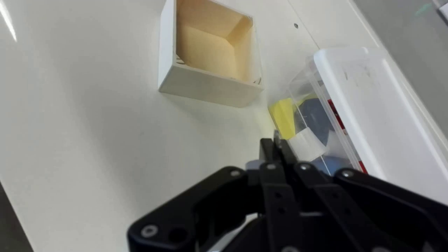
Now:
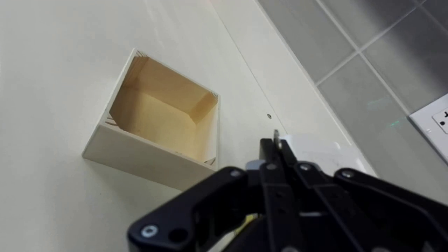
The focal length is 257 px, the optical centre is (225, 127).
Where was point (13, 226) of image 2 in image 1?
[135, 145]
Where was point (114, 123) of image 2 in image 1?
[182, 62]
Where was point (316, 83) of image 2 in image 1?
out of view
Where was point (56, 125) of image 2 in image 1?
[132, 69]
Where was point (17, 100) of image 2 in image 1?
[98, 53]
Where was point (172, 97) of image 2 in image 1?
[211, 26]
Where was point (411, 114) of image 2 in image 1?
[440, 7]
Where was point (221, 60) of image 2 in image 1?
out of view
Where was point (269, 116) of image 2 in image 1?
[296, 25]
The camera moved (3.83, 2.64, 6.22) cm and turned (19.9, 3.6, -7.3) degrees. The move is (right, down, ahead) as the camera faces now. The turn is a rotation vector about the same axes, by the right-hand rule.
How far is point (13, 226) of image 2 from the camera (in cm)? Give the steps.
Same point in image 1: (135, 145)
Lens distortion: small
Without the rotation = (135, 145) rotated by (-19.9, -3.6, 7.3) degrees = (100, 228)
Shift in x = 100 − 13 = 87 px
Pixels from centre = 100 − 225 = -125 px
Depth = (focal length × move right − pixels from centre × move ahead) ÷ shift = (257 × 3.83 − (-125) × 6.22) ÷ 87 = (984.31 − (-777.5)) ÷ 87 = 1761.81 ÷ 87 = 20.3 cm
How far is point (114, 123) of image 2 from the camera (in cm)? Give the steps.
Same point in image 1: (182, 62)
Lens distortion: small
Without the rotation = (182, 62) rotated by (-19.9, -3.6, 7.3) degrees = (169, 146)
Shift in x = 169 − 114 = 55 px
Pixels from centre = 169 − 225 = -56 px
Depth = (focal length × move right − pixels from centre × move ahead) ÷ shift = (257 × 3.83 − (-56) × 6.22) ÷ 55 = (984.31 − (-348.32)) ÷ 55 = 1332.63 ÷ 55 = 24.2 cm
